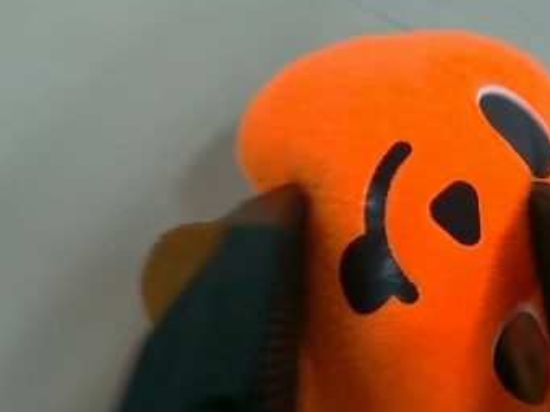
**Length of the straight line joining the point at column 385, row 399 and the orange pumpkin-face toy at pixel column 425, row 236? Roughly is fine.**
2 centimeters.

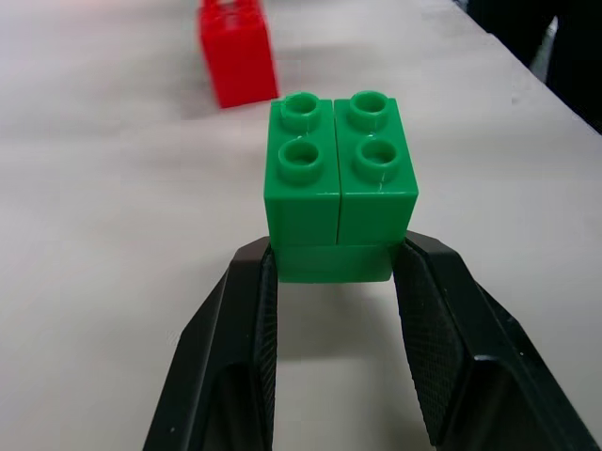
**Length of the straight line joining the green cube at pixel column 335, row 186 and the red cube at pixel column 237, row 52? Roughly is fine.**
12 centimeters.

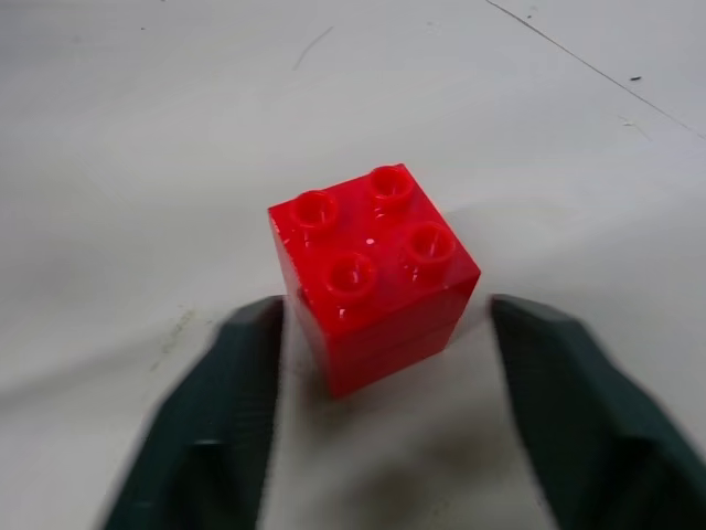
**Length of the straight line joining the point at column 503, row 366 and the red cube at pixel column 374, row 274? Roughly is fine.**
4 centimeters.

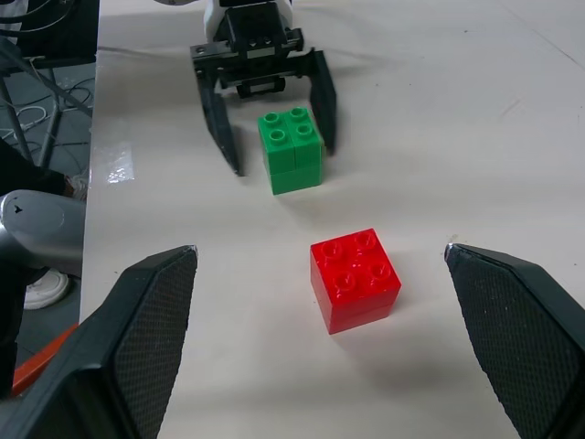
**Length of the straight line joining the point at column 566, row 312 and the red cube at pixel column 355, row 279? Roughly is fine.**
9 centimeters.

